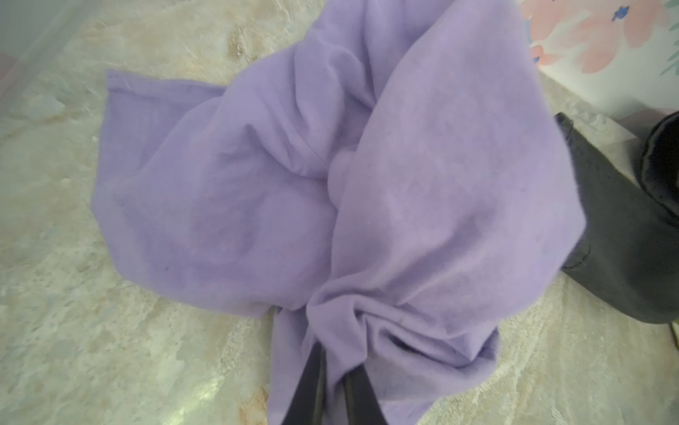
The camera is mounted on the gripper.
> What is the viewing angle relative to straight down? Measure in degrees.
21
